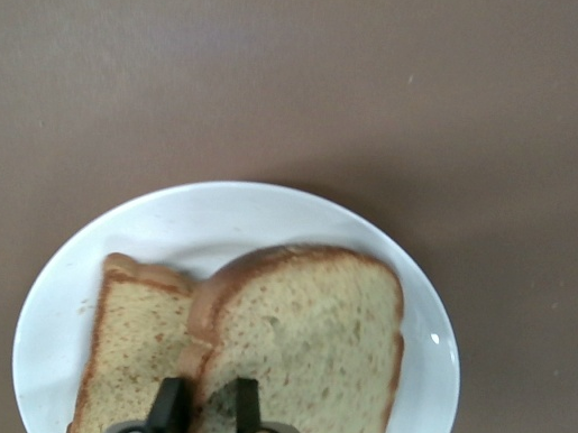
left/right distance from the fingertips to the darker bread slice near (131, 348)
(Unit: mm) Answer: left by 41 millimeters
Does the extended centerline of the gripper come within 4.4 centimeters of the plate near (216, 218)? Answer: no
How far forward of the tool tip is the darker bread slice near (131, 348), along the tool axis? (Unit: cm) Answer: ~4.6 centimeters
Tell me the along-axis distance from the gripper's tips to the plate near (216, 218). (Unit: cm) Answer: ~4.2 centimeters
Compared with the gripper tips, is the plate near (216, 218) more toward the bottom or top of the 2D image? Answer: top
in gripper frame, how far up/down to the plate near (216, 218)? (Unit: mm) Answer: up by 69 millimeters
